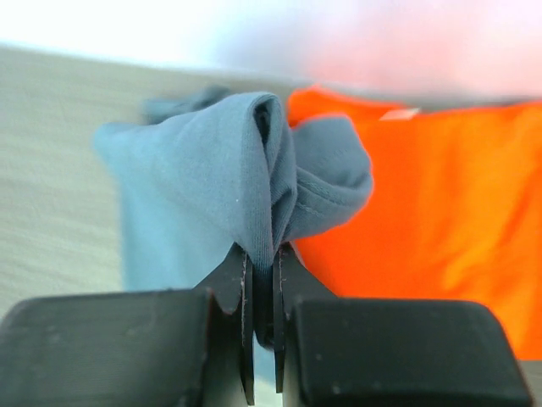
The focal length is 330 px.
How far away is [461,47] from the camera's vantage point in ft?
0.750

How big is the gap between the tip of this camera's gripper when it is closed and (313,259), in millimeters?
142

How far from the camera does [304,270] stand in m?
0.098

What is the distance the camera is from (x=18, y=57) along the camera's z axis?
0.384 metres

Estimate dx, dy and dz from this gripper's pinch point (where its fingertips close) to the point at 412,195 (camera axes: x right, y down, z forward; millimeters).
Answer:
(117, -24, 121)

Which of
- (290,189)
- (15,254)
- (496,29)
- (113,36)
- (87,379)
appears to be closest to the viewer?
(87,379)

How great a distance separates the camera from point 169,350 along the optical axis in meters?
0.036

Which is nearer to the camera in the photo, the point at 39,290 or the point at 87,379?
the point at 87,379

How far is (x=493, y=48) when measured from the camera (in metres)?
0.225

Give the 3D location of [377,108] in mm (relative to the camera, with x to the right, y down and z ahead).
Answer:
(96, -87, 303)

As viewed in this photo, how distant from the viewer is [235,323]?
63mm

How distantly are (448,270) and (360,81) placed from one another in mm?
173

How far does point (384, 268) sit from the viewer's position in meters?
0.270

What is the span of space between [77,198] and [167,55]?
17.6 cm

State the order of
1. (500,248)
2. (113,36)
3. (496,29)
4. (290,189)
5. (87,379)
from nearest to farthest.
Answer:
(87,379), (290,189), (496,29), (500,248), (113,36)

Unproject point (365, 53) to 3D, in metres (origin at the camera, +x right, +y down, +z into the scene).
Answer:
(0.072, -0.116, 0.256)

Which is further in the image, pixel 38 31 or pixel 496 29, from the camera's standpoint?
pixel 38 31

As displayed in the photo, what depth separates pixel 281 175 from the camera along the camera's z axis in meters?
0.134

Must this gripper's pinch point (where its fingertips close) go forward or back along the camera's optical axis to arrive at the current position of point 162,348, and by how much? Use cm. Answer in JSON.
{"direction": "back", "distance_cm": 11.5}

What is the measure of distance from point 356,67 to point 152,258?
0.232 meters

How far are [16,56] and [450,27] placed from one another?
45.3 centimetres

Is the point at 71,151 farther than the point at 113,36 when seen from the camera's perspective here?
Yes

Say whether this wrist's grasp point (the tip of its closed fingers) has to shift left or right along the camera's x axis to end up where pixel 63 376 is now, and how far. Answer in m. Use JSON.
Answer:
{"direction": "left", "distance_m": 0.016}

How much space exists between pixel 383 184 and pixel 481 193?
0.244ft

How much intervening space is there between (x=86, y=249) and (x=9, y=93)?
0.695 ft

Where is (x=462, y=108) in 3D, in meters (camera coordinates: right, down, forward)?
(0.166, -0.083, 0.287)

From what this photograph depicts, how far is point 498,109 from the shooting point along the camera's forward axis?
26.8cm
